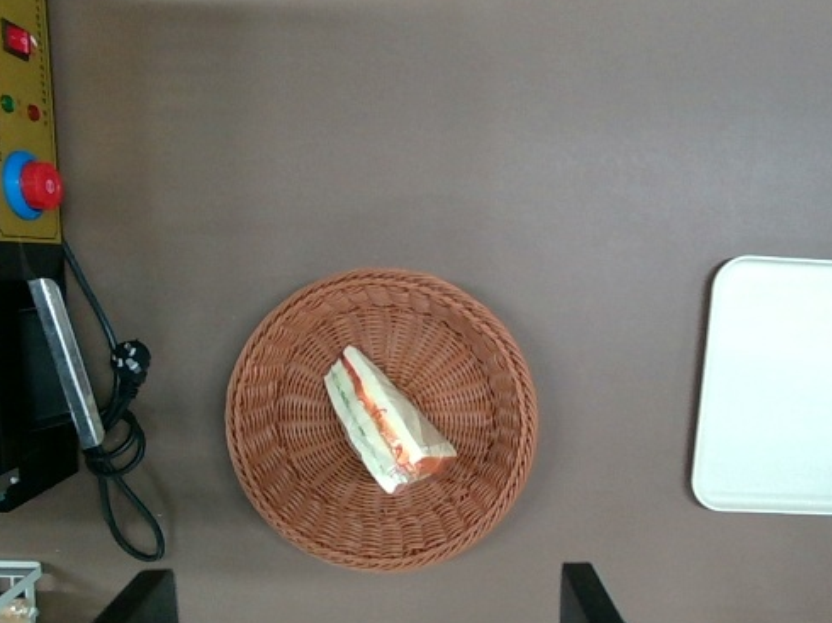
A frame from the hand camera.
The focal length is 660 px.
> At the same range, which of the sandwich or the round reddish-brown wicker basket seen at (272, 433) would return more points to a depth camera?
the round reddish-brown wicker basket
> Set down on a tray, which would leave less free space on it, the sandwich or the round reddish-brown wicker basket seen at (272, 433)?
the round reddish-brown wicker basket
> Suppose a toy car drives from the round reddish-brown wicker basket seen at (272, 433) straight to the photo's right side. Does it have to cross the middle of the photo?
yes
